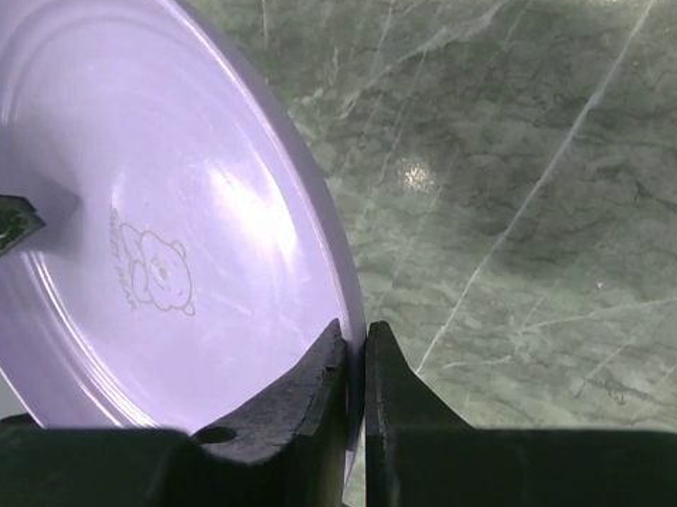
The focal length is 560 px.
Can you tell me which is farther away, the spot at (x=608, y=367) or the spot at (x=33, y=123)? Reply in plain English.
The spot at (x=608, y=367) is the farther one.
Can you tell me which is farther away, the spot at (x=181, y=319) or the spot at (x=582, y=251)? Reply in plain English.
The spot at (x=582, y=251) is the farther one.
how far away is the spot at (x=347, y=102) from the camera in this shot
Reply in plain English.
The depth is 0.305m.
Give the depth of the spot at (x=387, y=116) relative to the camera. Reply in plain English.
About 0.291m from the camera.
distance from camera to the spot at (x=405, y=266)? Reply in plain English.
About 0.316m.
